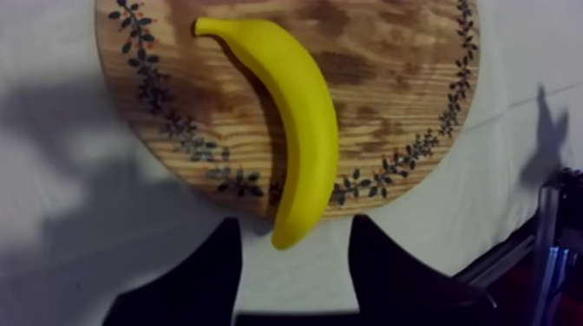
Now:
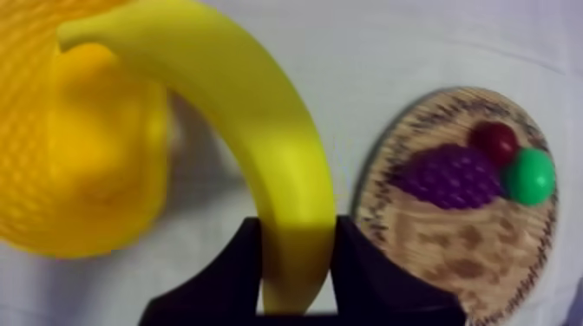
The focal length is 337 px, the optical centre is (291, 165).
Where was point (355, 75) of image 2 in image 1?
out of view
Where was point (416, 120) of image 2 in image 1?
out of view
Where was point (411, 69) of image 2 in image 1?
out of view
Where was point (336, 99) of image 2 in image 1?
out of view
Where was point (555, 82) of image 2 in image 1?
out of view
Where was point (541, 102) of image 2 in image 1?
out of view
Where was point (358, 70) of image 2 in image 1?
out of view
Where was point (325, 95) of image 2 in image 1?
out of view
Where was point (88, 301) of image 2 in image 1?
out of view
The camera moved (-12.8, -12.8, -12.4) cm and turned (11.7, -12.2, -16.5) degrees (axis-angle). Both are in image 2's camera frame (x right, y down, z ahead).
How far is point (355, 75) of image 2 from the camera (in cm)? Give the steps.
Match in image 1: out of view, so can't triangulate
Depth ≈ 33.9 cm
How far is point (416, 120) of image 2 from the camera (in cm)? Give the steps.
Match in image 1: out of view, so can't triangulate
Depth ≈ 33.5 cm
